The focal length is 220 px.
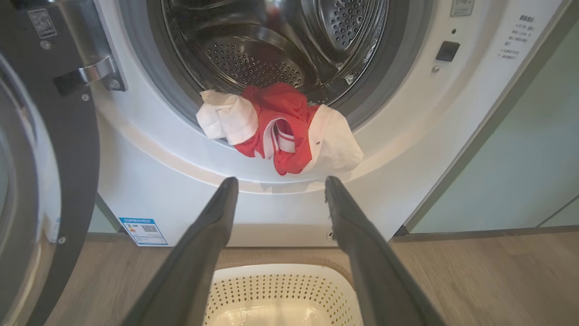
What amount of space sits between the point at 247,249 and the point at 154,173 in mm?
308

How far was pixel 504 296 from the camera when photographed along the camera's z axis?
52.3 centimetres

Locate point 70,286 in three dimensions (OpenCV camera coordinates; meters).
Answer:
(-0.473, 0.282, 0.458)

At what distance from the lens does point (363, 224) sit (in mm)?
74

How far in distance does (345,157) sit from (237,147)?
0.159 m

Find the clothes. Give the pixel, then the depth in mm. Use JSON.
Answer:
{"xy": [280, 127], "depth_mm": 280}

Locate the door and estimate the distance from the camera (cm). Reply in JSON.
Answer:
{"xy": [68, 181], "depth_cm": 23.0}

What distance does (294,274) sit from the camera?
41.4cm

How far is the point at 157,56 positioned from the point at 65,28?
82 mm

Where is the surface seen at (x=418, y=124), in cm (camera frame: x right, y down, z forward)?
(19.2, -4.9, 32.4)

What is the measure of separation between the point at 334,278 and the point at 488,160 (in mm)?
343

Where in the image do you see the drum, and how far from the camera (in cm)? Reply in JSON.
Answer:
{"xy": [271, 50], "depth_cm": 59.4}

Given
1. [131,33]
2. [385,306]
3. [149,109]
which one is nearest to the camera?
[385,306]

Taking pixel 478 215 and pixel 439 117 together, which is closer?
pixel 439 117

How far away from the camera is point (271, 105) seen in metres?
0.339

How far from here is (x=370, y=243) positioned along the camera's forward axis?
2.69 inches

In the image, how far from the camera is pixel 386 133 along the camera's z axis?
1.122 ft

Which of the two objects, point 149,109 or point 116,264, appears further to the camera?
point 116,264

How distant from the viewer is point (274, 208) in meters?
0.431

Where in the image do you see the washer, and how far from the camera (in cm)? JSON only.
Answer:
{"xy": [158, 190], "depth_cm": 38.3}

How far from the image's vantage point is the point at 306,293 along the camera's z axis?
1.496ft
